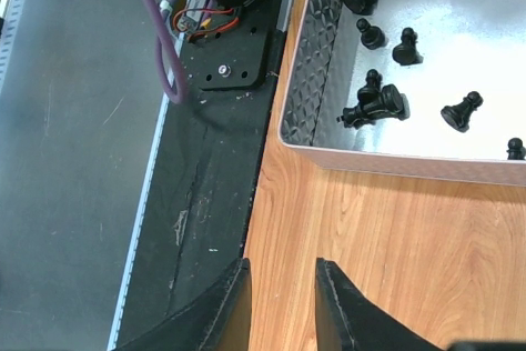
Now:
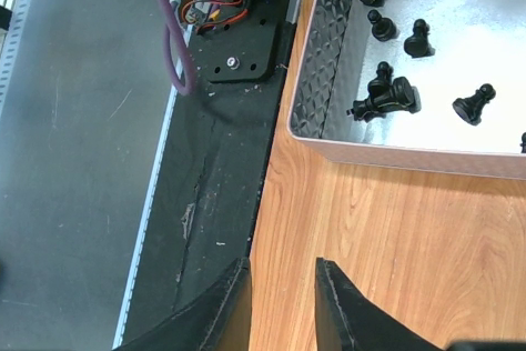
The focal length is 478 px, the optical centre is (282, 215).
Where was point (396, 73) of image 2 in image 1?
[385, 81]
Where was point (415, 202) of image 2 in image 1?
[405, 208]
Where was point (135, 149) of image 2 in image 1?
[128, 156]
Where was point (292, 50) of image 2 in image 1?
[282, 58]
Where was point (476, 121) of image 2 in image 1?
[464, 128]
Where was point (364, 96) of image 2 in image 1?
[354, 103]
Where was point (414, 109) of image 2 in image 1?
[403, 116]
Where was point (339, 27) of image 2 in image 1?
[328, 35]
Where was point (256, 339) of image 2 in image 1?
[249, 345]
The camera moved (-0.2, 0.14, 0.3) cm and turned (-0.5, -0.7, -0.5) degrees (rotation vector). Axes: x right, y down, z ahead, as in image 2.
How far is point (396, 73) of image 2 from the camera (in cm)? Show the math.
Same point in image 1: (385, 81)
Lens distortion: small
Corrected for the turn = (385, 81) rotated by (0.5, 0.7, 0.5) degrees = (393, 77)
Disparity in y = 77 − 73 = 4 px, too small to triangulate
Estimated depth ≈ 33.1 cm
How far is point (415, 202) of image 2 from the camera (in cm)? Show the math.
Same point in image 1: (405, 208)
Lens distortion: small
Corrected for the turn = (405, 208) rotated by (0.5, 0.7, 0.5) degrees = (411, 205)
Disparity in x = 411 − 415 = -4 px, too small to triangulate
Estimated depth ≈ 31.0 cm
